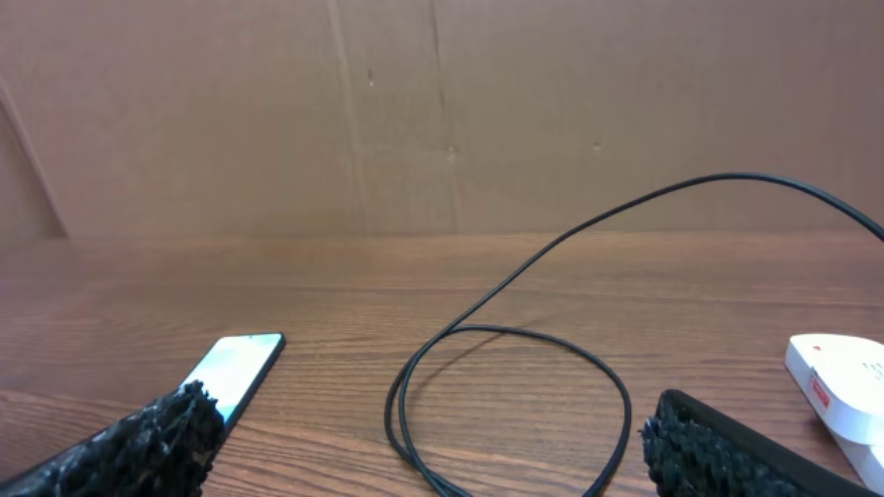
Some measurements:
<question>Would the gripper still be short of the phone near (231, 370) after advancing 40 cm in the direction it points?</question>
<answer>no</answer>
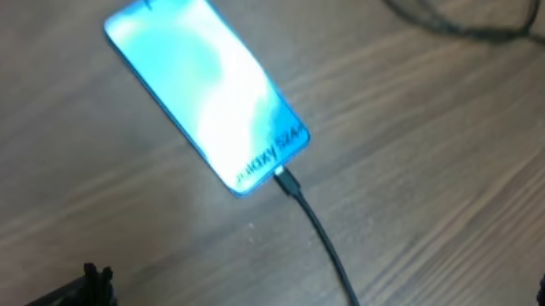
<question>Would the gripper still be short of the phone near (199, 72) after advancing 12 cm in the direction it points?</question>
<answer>yes</answer>
